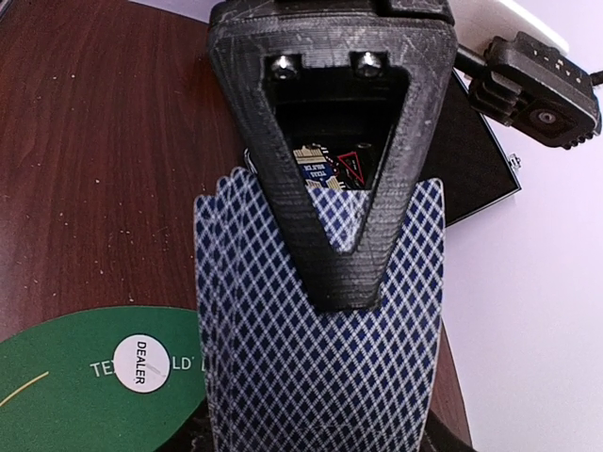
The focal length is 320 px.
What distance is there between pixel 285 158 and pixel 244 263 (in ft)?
0.085

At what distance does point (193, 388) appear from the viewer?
23.6cm

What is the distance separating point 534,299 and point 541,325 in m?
0.047

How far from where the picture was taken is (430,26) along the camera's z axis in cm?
6.2

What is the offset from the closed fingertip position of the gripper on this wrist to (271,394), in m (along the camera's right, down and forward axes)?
(-0.010, -0.015, -0.025)

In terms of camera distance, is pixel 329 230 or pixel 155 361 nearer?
pixel 329 230

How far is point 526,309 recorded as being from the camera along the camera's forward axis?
1.452ft

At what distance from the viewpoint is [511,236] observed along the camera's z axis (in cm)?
47.3

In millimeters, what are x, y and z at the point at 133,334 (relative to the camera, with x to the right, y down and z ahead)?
(-139, 90, 222)

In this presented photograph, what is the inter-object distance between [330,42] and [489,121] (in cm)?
55.9

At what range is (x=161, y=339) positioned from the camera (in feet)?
0.774

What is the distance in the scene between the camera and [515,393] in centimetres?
43.0

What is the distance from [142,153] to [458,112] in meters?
0.469

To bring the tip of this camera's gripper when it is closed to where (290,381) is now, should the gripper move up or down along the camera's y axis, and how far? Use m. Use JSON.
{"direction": "up", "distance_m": 0.018}

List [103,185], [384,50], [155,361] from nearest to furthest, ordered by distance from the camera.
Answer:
[384,50]
[155,361]
[103,185]

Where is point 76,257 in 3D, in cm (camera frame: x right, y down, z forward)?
(-18.9, 2.8, 21.6)

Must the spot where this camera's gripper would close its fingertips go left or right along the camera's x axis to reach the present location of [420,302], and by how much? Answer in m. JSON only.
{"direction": "right", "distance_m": 0.025}

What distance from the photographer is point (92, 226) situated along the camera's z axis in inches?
9.27

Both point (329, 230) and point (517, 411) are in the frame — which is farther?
point (517, 411)

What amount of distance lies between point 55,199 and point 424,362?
0.294 metres

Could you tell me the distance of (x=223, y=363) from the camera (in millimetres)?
68

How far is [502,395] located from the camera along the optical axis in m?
0.447

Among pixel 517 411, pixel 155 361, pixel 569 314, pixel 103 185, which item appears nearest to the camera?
pixel 155 361

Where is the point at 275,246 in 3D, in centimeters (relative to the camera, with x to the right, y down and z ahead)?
(-0.7, 0.5, 7.4)

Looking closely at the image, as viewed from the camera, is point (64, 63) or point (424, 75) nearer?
point (424, 75)

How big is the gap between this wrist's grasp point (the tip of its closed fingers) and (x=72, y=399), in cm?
20.5

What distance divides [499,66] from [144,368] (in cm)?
28.7
